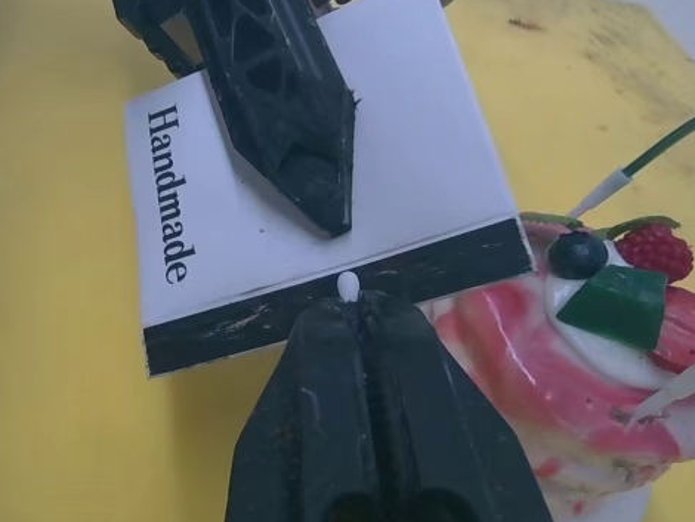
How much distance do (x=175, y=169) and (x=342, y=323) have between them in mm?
80

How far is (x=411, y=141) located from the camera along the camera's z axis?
0.128 meters

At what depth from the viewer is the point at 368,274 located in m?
0.123

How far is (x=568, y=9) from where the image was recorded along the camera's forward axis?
494 mm

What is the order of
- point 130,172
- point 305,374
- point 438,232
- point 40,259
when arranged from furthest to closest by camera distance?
point 40,259 > point 130,172 > point 438,232 > point 305,374

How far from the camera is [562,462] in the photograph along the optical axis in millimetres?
161

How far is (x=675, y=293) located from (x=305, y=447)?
145 mm

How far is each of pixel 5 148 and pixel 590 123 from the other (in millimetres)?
337

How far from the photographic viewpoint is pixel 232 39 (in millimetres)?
135

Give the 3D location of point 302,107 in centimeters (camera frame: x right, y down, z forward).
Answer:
(-1.0, -3.4, 12.8)

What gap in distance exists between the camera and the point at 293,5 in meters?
0.134

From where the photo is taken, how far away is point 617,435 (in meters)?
0.153

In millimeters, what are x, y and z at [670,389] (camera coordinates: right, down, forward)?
(77, 31, 146)

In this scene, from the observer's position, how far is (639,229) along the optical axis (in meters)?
0.173

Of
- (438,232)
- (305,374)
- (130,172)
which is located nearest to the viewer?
(305,374)

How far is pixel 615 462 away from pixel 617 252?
5.6 cm

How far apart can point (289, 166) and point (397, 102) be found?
1.10 inches

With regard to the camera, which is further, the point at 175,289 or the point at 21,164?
the point at 21,164

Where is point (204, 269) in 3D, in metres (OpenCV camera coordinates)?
(-0.033, 0.002, 0.133)

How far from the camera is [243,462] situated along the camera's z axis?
2.56 inches

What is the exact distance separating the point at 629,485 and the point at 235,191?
13.2 centimetres

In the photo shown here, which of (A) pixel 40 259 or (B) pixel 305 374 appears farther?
(A) pixel 40 259

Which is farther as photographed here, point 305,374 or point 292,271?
point 292,271
